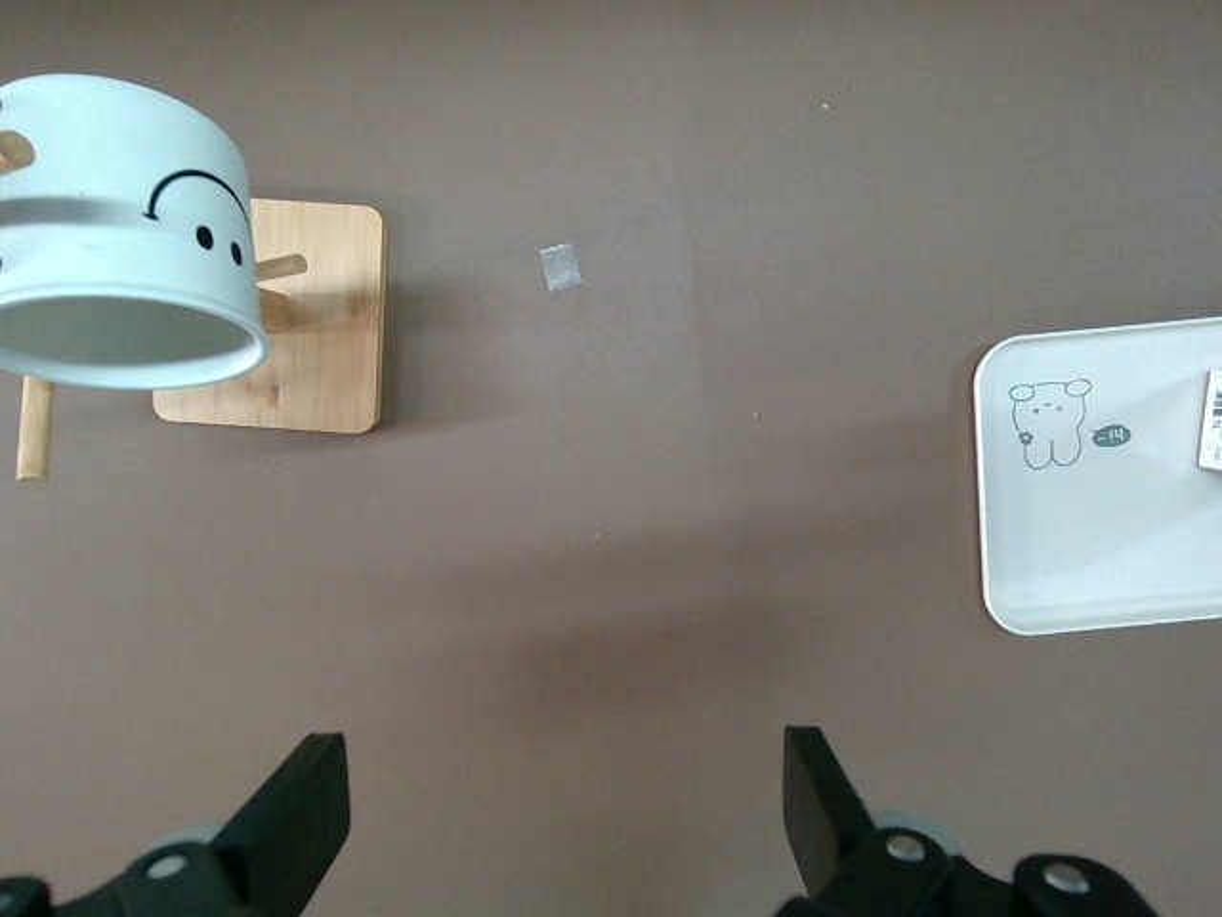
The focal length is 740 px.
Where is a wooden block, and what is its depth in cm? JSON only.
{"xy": [319, 377], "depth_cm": 52.3}
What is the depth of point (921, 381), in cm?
53.3
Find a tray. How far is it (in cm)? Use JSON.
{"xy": [1100, 507], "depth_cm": 54.0}
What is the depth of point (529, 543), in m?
0.545
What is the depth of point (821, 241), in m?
0.524
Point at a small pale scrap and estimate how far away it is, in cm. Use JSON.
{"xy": [562, 272], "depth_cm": 52.7}
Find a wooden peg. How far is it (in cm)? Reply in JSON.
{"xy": [35, 390], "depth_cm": 30.1}
